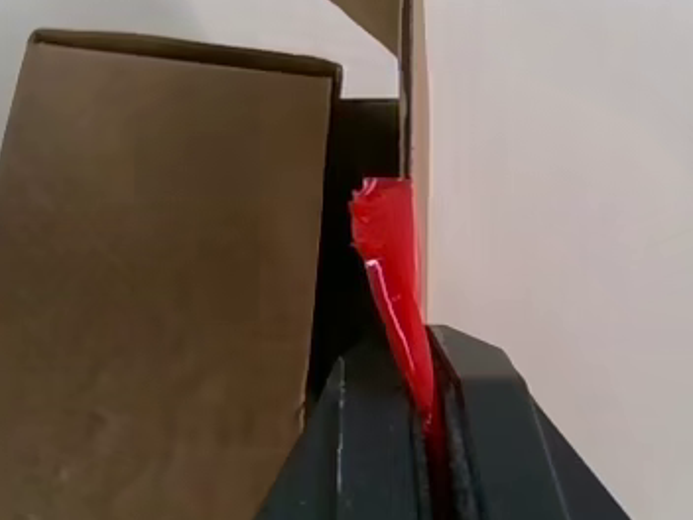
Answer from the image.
> closest to cam between the point at (327, 414) and the point at (150, 454)? Answer in a sentence.
From the camera's viewpoint, the closer of the point at (327, 414) and the point at (150, 454) is the point at (327, 414).
> closest to cam between the point at (280, 320) and the point at (373, 501)? Answer in a sentence.
From the camera's viewpoint, the closer of the point at (280, 320) and the point at (373, 501) is the point at (373, 501).
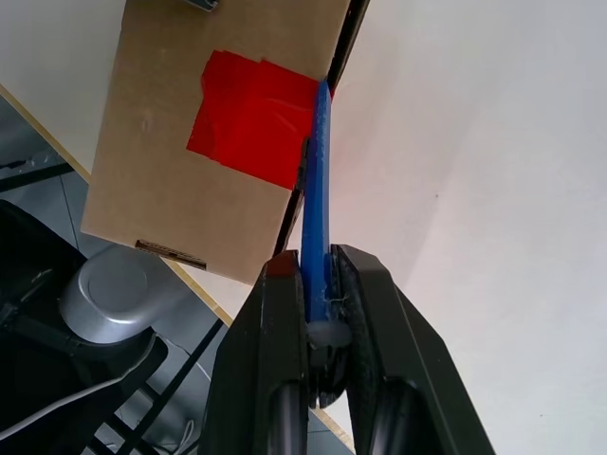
> closest to cam between the point at (592, 394) and the point at (253, 73)? Answer in a sentence.
From the camera's viewpoint, the closer of the point at (592, 394) and the point at (253, 73) is the point at (253, 73).
> closest to cam between the point at (321, 114) and the point at (549, 259)? Answer in a sentence.
From the camera's viewpoint, the closer of the point at (321, 114) and the point at (549, 259) is the point at (321, 114).
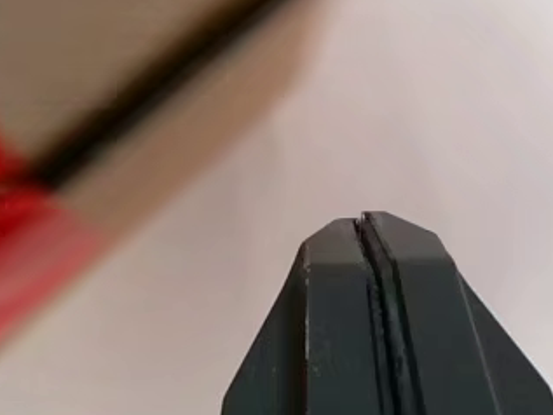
> closest to cam between the point at (384, 400) and the point at (21, 2)? Answer in a sentence.
From the camera's viewpoint, the closer of the point at (384, 400) and the point at (21, 2) is the point at (384, 400).
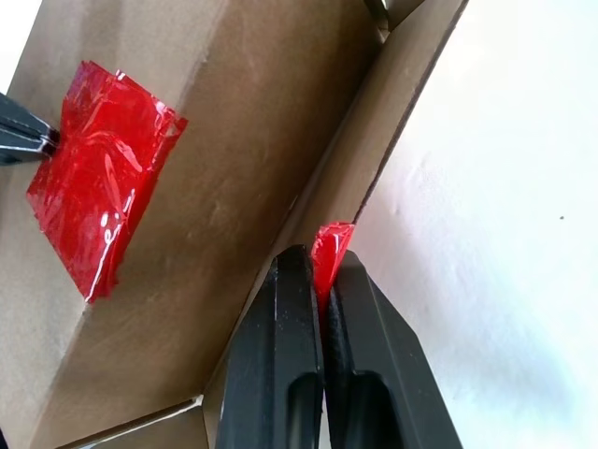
> closest to cam between the point at (185, 216) and the point at (429, 167)? Answer in a sentence.
From the camera's viewpoint, the closer of the point at (185, 216) and the point at (429, 167) is the point at (185, 216).
